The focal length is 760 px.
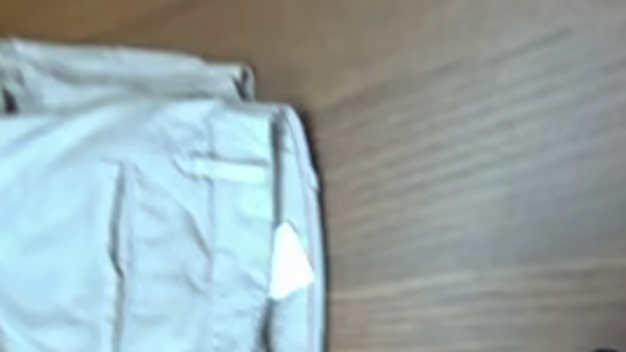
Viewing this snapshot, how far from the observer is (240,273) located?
0.494 meters

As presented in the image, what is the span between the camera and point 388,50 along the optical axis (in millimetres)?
474

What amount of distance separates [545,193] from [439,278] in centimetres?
7.6

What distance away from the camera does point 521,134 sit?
44.9 cm

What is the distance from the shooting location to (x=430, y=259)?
464mm

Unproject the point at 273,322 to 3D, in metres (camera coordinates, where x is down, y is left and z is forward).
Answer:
(0.091, 0.027, 0.489)

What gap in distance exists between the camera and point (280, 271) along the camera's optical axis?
48.7cm

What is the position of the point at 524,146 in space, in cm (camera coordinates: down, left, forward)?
(-1.8, -11.7, 44.9)

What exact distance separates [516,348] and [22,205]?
327 millimetres

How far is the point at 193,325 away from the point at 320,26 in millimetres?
209

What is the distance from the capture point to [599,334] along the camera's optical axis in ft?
1.432

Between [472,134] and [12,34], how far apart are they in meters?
0.352

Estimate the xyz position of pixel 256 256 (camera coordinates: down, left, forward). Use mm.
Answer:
(51, 37, 491)

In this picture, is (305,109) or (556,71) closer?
(556,71)

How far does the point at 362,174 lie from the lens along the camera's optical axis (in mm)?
477

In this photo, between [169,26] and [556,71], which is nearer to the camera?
[556,71]

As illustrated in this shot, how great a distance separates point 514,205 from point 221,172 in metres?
0.179

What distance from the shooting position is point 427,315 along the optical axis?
1.523 feet

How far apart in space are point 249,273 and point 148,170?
9.4cm

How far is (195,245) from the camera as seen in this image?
49.9 cm

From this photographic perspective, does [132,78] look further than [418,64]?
Yes
